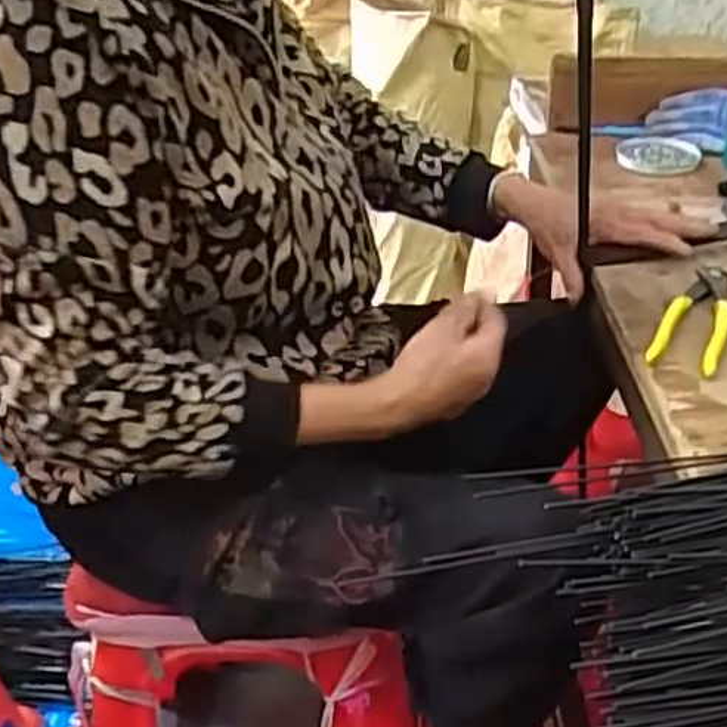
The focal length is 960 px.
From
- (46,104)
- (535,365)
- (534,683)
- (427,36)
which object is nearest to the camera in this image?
(46,104)

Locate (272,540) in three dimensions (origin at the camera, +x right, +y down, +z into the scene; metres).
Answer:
(-0.070, 0.138, 0.751)

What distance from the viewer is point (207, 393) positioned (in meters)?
0.674

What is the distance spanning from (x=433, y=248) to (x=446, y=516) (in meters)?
1.338

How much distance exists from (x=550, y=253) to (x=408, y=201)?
16.4cm

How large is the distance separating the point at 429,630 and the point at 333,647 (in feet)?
0.736

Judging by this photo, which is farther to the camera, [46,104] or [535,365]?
[535,365]

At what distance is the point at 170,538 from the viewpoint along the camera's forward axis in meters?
0.772

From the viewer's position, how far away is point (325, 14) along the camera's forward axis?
7.387 ft

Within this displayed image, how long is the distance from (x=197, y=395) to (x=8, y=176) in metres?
0.176

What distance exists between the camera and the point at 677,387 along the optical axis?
0.664 m

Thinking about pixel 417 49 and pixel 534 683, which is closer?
pixel 534 683

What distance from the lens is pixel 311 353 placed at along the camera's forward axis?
809 mm

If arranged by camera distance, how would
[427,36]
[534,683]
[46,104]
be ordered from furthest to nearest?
1. [427,36]
2. [534,683]
3. [46,104]

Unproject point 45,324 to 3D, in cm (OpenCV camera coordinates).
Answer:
(-20.3, -2.3, 64.7)

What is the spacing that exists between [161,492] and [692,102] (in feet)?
2.390

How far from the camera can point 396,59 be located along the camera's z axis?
6.731 feet

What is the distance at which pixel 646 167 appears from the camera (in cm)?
104.1

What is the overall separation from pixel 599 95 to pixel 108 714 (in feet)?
2.822

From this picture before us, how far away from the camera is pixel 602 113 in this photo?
113.1 centimetres

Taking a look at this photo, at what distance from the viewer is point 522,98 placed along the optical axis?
1.336 metres

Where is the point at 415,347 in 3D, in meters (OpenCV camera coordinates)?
(0.041, -0.011, 0.738)

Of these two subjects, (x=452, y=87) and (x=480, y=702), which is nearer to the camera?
(x=480, y=702)
